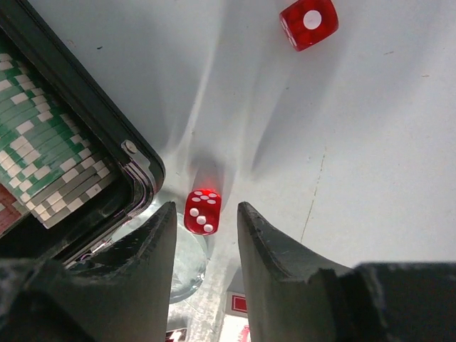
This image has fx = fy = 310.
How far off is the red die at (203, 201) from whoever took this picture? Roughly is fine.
about 15 cm
